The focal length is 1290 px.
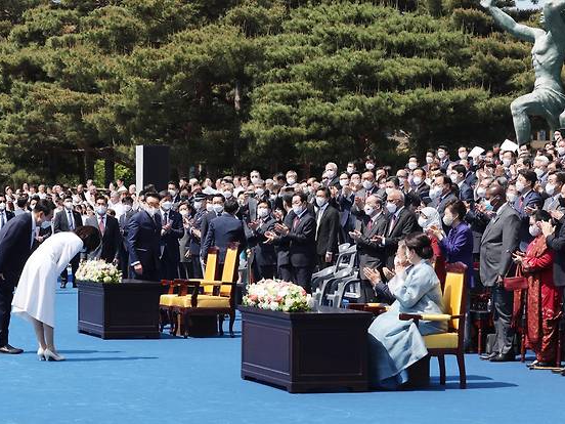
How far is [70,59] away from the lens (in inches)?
1684

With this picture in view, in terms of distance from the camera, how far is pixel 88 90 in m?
44.2

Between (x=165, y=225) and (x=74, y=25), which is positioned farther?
(x=74, y=25)

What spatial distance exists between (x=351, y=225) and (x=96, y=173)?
43.2 metres

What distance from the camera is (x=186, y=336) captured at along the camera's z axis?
57.1 ft

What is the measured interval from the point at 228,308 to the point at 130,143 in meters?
23.5

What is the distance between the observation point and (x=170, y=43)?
1542 inches

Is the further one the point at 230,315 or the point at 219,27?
the point at 219,27

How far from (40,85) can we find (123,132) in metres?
7.04

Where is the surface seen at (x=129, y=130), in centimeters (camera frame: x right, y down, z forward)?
(-470, -250, 3969)

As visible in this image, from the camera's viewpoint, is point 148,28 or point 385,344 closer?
point 385,344

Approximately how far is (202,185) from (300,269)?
9.75 meters

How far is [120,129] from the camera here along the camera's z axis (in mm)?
39938

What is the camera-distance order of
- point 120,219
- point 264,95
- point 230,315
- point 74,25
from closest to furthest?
point 230,315 < point 120,219 < point 264,95 < point 74,25

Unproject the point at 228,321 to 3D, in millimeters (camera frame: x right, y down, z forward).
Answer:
(-837, 1698, 20141)

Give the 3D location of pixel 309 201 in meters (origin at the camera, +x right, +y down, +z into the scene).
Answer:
(0.42, -0.17, 20.12)

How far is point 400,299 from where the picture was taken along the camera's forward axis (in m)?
12.4

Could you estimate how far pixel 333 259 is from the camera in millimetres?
19844

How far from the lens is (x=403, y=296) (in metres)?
12.4

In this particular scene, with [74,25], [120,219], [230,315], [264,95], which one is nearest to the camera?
[230,315]

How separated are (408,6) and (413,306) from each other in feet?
103

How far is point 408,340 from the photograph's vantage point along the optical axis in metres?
12.2

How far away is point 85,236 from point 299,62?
24.4 m
